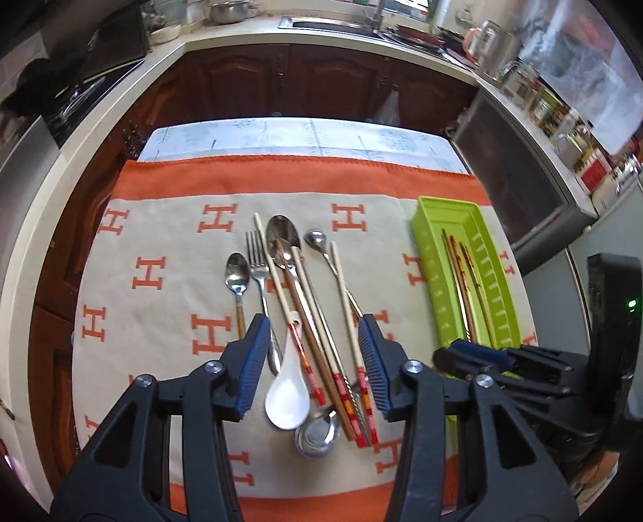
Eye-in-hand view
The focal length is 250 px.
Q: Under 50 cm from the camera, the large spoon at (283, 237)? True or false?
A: true
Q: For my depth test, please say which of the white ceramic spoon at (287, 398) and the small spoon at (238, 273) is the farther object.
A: the small spoon
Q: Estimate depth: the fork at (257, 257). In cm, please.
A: 27.0 cm
